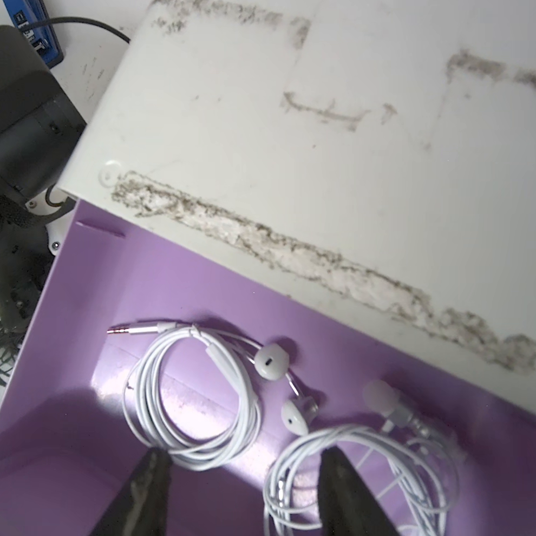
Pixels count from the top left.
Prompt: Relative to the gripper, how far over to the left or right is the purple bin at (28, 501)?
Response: 3.5 in left

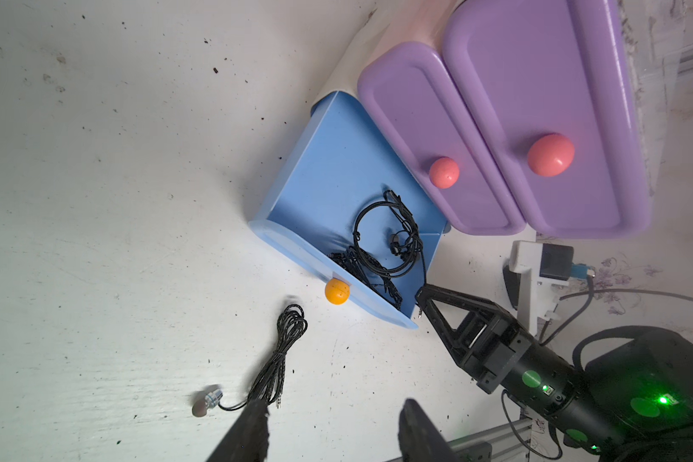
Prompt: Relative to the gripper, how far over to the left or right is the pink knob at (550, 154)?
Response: 5.0 in right

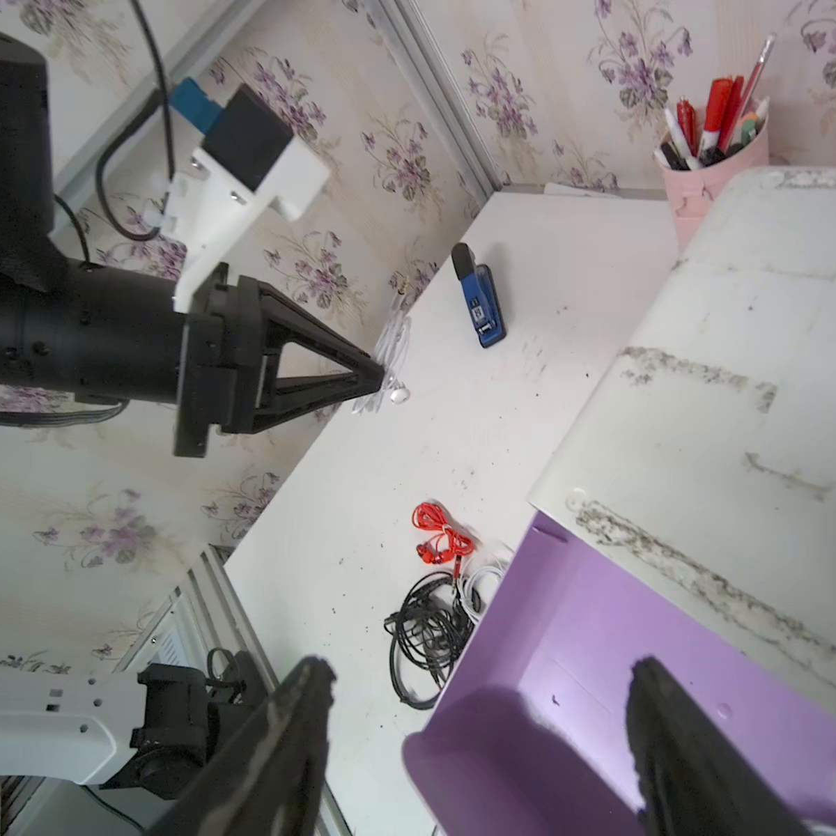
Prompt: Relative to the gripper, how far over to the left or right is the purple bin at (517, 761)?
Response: 0.9 in right

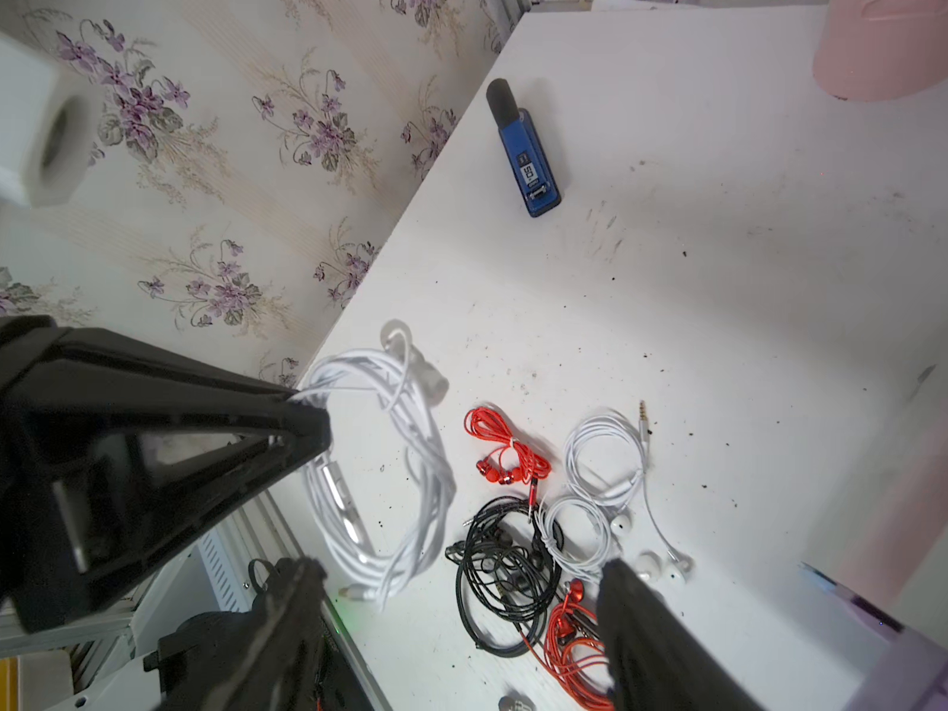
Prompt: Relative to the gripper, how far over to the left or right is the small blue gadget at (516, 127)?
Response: 2.6 in right

